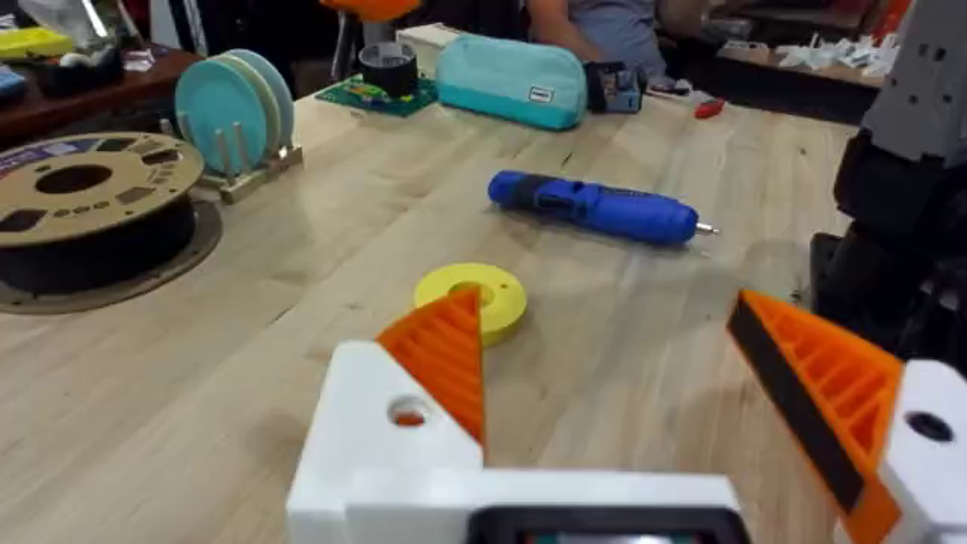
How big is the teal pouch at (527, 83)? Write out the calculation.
Real size ≈ 22.5 cm
Edge pixels: (435, 70), (585, 92)
Size in the image = √((585 - 435)² + (92 - 70)²) = 152 px
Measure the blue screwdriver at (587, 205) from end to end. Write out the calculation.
Real size ≈ 23.2 cm
Edge pixels: (490, 186), (718, 231)
Size in the image = √((718 - 490)² + (231 - 186)²) = 232 px
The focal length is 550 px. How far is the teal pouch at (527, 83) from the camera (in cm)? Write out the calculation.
Distance = focal length · real size / size in the image = 550 · 22.5 / 152 = 81.4 cm
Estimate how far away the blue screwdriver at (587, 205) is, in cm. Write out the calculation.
Distance = focal length · real size / size in the image = 550 · 23.2 / 232 = 55.0 cm
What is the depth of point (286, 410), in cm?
35.5
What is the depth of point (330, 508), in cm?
11.1
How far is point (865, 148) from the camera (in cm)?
37.1
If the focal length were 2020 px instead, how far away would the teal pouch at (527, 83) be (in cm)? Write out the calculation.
Distance = focal length · real size / size in the image = 2020 · 22.5 / 152 = 299.0 cm
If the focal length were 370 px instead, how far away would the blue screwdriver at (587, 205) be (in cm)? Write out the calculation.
Distance = focal length · real size / size in the image = 370 · 23.2 / 232 = 37.0 cm
